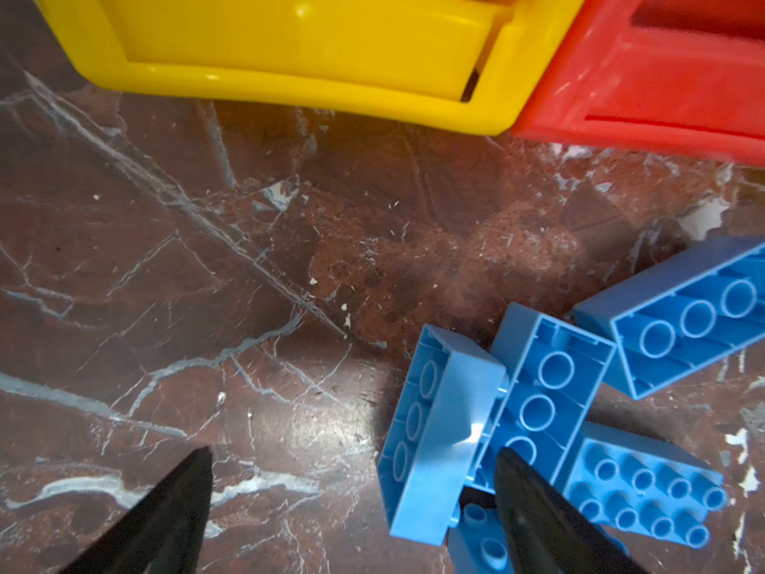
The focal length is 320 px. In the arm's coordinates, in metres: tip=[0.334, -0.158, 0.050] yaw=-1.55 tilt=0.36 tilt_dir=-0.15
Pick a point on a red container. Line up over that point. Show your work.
Red container: at (682, 75)
Spot straight below the gripper: (342, 403)
Gap right in the image: about 0.086 m
Gap up in the image: about 0.102 m
Image right, in the arm's axes = (cos(yaw), sin(yaw)) = (cos(-1.55), sin(-1.55)) = (0.021, -1.000)
Image up, in the arm's axes = (-sin(yaw), cos(yaw)) = (1.000, 0.021)
Move = gap right * image right + gap up * image up = 0.086 * (0.021, -1.000) + 0.102 * (1.000, 0.021) = (0.104, -0.084) m
Goal = tip + move = (0.334, -0.158) + (0.104, -0.084) = (0.438, -0.242) m
Distance to move = sqrt(0.104^2 + (-0.084)^2) = 0.134 m
Already lined up (within 0.02 m)? 0.134 >= 0.02, so no
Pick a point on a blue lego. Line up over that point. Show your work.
Blue lego: at (705, 304)
Spot straight below the gripper: (342, 403)
Gap right in the image: about 0.129 m
Gap up in the image: about 0.041 m
Image right, in the arm's axes = (cos(yaw), sin(yaw)) = (cos(-1.55), sin(-1.55)) = (0.021, -1.000)
Image up, in the arm's axes = (-sin(yaw), cos(yaw)) = (1.000, 0.021)
Move = gap right * image right + gap up * image up = 0.129 * (0.021, -1.000) + 0.041 * (1.000, 0.021) = (0.044, -0.128) m
Goal = tip + move = (0.334, -0.158) + (0.044, -0.128) = (0.378, -0.286) m
Distance to move = sqrt(0.044^2 + (-0.128)^2) = 0.135 m
Already lined up (within 0.02 m)? 0.135 >= 0.02, so no
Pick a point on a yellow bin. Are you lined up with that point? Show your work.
Yellow bin: at (438, 61)
Spot straight below the gripper: (342, 403)
Gap right in the image: about 0.023 m
Gap up in the image: about 0.105 m
Image right, in the arm's axes = (cos(yaw), sin(yaw)) = (cos(-1.55), sin(-1.55)) = (0.021, -1.000)
Image up, in the arm's axes = (-sin(yaw), cos(yaw)) = (1.000, 0.021)
Move = gap right * image right + gap up * image up = 0.023 * (0.021, -1.000) + 0.105 * (1.000, 0.021) = (0.105, -0.021) m
Goal = tip + move = (0.334, -0.158) + (0.105, -0.021) = (0.439, -0.179) m
Distance to move = sqrt(0.105^2 + (-0.021)^2) = 0.107 m
Lined up (within 0.02 m)? 0.107 >= 0.02, so no
